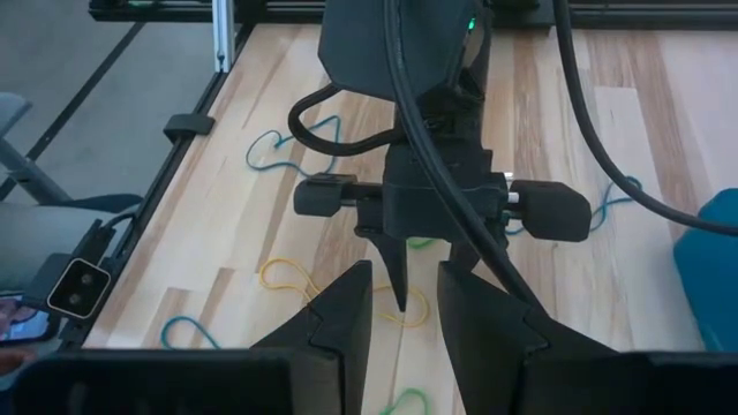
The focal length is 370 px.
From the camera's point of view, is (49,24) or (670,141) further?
(49,24)

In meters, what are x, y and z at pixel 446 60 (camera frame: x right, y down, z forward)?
(0.029, -0.057, 0.140)

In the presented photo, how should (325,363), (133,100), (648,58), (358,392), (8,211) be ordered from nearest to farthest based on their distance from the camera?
(325,363) < (358,392) < (648,58) < (8,211) < (133,100)

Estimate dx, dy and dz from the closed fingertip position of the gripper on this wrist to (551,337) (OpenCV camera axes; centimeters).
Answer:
(2.0, 0.3, -4.7)

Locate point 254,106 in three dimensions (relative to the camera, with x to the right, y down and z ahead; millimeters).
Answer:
(-143, -129, 460)

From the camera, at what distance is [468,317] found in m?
0.080

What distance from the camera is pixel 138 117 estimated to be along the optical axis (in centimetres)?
175.0

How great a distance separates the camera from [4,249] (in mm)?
636

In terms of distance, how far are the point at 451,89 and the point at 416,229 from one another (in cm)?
6.9

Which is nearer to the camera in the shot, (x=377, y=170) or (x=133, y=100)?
(x=377, y=170)

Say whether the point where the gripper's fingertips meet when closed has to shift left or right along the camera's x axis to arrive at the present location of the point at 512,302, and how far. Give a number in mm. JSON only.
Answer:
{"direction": "right", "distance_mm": 19}

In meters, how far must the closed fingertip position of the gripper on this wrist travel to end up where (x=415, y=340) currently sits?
0.212

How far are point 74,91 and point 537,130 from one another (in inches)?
91.71

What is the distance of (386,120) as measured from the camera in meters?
0.427

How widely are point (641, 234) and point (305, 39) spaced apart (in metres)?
0.464

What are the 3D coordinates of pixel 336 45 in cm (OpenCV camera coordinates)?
(-1.4, -6.7, 15.0)

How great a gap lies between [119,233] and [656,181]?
0.529m

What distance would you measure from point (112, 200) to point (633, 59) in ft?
2.925

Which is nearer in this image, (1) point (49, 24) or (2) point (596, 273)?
(2) point (596, 273)

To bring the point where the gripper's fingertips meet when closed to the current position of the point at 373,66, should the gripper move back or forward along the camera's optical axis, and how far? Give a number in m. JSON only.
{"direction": "forward", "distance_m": 0.036}

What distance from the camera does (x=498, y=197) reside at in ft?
0.595

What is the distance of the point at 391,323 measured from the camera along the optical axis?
31.0 cm

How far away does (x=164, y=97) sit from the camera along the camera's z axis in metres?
1.801

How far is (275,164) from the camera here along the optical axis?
16.11 inches

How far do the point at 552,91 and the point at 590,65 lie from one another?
66mm

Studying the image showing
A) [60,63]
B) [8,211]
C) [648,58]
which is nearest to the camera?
[648,58]

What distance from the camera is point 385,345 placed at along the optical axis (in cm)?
30.2
